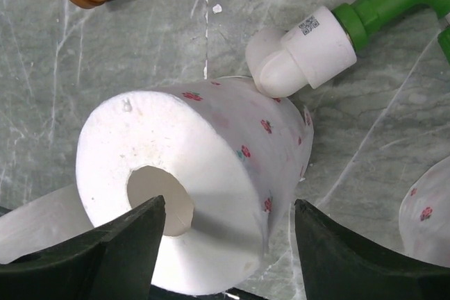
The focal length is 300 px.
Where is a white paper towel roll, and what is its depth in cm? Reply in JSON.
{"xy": [204, 144], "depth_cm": 12.8}
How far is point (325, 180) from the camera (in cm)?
23.4
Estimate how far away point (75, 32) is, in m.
0.276
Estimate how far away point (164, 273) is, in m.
0.166
